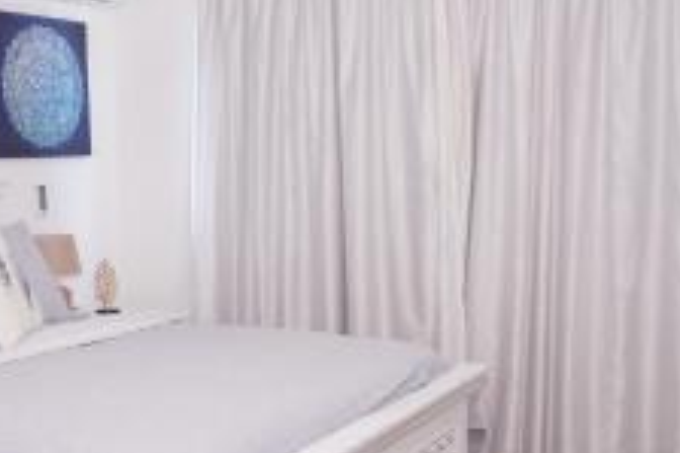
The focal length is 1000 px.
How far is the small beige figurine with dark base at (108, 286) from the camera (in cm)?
417.6
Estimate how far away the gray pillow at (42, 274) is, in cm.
350.0
